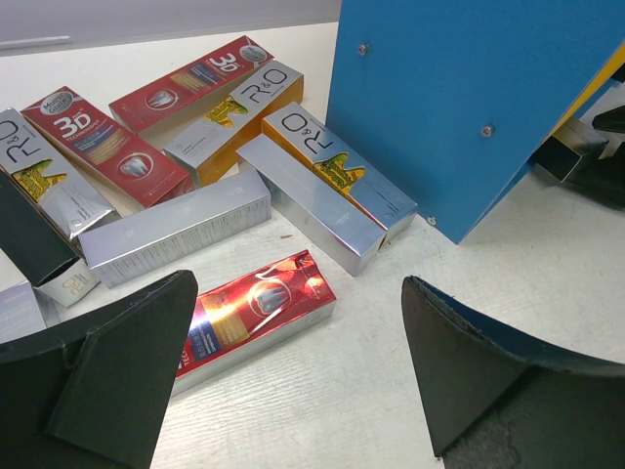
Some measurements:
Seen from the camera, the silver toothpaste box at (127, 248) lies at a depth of 325 millimetres.
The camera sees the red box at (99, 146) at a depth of 384 millimetres.
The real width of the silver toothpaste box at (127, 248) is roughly 53 millimetres.
